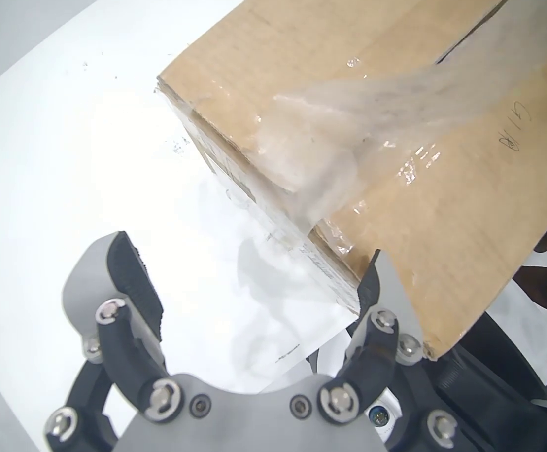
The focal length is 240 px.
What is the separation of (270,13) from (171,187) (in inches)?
8.50

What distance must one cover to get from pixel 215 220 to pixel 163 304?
4.92 inches

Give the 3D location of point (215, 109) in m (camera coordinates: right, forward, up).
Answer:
(-0.034, 0.140, 0.069)

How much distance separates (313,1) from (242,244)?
0.759ft

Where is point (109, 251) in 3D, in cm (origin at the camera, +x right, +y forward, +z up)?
(-6.3, 8.3, -1.0)

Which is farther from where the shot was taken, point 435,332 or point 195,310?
point 195,310

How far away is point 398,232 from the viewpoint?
13.6 cm

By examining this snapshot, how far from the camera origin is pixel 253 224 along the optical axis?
302 millimetres

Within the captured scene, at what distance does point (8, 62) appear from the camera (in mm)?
295

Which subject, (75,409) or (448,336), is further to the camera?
(448,336)

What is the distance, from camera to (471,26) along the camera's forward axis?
0.160m

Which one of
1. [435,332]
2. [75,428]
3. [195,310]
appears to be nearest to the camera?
[75,428]

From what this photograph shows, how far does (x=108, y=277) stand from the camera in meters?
0.077

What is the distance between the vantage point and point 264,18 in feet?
0.492

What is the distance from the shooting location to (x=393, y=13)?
0.157 m

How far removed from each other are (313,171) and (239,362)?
25.6 cm

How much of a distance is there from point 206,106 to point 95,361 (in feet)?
0.452

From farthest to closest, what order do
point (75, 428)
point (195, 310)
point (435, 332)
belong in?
point (195, 310) > point (435, 332) > point (75, 428)

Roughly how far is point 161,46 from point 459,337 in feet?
1.485

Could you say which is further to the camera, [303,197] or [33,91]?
[33,91]

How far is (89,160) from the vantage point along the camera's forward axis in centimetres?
29.5

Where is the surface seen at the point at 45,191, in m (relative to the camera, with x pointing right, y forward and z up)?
(-0.310, 0.285, 0.049)

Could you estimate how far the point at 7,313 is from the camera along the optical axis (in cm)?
26.2
